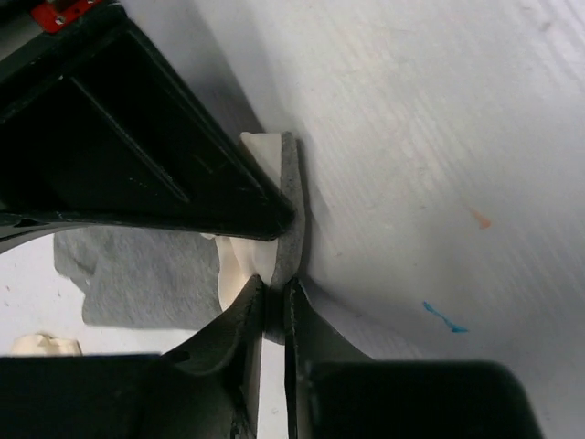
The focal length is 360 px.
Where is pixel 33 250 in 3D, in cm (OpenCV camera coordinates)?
(-23.3, 2.4, 30.9)

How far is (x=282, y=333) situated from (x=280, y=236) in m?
0.05

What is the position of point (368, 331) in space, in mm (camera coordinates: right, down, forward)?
(27, 42, 138)

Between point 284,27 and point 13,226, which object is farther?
point 284,27

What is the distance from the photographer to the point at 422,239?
120 millimetres

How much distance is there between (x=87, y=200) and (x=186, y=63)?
89 millimetres

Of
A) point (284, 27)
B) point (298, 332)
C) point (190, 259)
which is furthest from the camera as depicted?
point (190, 259)

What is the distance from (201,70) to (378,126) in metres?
0.09

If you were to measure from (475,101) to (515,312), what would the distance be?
6.5cm

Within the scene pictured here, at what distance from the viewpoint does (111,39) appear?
0.10 m

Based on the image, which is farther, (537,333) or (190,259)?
(190,259)

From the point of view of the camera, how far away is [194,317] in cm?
19.8

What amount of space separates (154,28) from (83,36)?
8.6cm

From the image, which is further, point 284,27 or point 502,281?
point 284,27

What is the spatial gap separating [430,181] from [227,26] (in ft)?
0.34

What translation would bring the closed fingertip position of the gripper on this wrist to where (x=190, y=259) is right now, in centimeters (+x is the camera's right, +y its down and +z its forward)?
(-4.9, -0.5, 4.1)

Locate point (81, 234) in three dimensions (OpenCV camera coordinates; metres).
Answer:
(-0.150, 0.008, 0.245)

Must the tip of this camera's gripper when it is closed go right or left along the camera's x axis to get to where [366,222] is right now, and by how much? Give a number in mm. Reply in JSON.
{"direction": "right", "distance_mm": 33}

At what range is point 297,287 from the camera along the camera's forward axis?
12.7 cm

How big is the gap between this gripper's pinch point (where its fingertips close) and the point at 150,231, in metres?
0.10

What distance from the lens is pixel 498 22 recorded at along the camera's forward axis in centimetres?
9.6

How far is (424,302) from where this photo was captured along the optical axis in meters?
0.12

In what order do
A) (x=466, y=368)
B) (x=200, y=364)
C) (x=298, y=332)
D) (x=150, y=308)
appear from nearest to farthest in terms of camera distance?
(x=466, y=368) → (x=200, y=364) → (x=298, y=332) → (x=150, y=308)

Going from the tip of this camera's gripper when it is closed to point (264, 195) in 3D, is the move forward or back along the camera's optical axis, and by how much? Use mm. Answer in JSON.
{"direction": "back", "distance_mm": 27}

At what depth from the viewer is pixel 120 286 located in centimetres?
23.3

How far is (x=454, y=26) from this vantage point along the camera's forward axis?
4.03 inches

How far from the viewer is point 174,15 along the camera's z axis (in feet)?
0.53
